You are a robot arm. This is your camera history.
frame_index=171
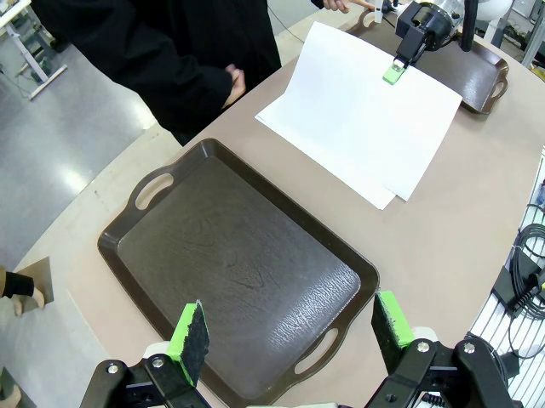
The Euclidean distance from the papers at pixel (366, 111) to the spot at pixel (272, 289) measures 32.7 centimeters.
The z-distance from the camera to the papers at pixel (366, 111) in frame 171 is 48.7 centimeters.
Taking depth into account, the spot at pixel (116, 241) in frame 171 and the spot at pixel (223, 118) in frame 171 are 31.3 centimeters apart.
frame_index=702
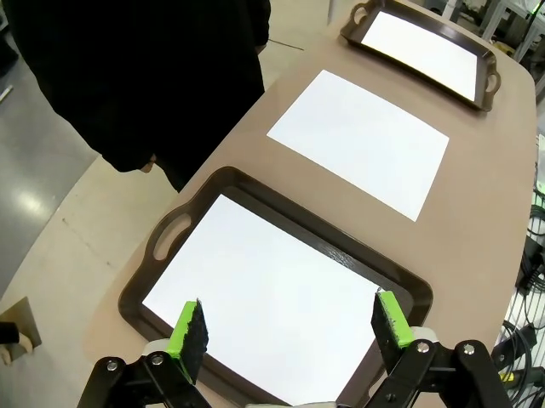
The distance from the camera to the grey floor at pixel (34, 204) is 146.7 centimeters.
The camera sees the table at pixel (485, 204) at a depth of 48.1 centimeters.
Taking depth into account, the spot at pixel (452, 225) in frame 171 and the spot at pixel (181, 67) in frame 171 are 54.4 centimeters apart.
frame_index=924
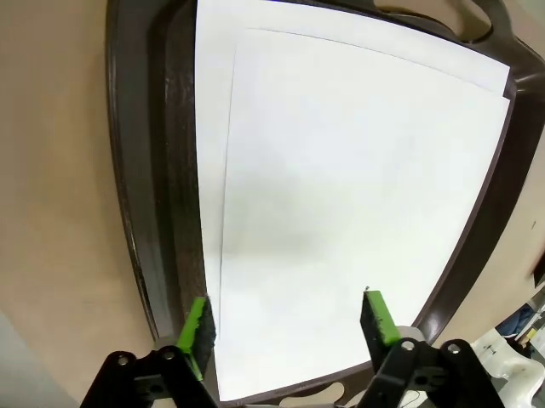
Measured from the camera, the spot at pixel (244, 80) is 12.0 centimeters away.
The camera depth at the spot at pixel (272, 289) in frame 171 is 44.3 centimeters.
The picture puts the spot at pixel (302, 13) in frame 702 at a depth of 197.5 centimeters.
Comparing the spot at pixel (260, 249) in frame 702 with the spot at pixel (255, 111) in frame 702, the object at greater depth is the spot at pixel (255, 111) in frame 702.
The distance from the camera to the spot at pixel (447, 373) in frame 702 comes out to 8.1 centimeters.
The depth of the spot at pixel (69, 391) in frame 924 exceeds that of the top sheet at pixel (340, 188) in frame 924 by 3.2 centimeters.
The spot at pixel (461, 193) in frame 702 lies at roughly 48.9 centimeters from the camera.
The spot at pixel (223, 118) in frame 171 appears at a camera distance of 59.3 centimeters.
